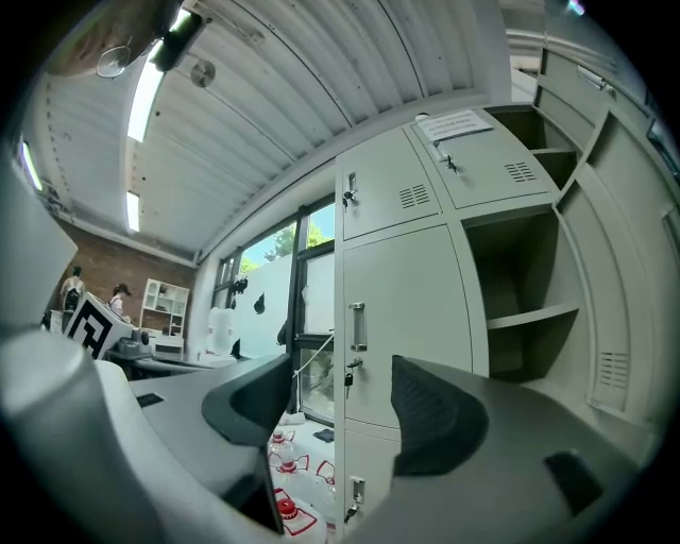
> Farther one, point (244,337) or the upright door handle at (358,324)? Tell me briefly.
Point (244,337), I'd say.
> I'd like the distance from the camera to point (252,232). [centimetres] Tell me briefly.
Depth: 234 centimeters.
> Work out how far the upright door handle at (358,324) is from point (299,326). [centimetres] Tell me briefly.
Approximately 121 centimeters.
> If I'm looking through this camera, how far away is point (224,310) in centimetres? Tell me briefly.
139 centimeters.
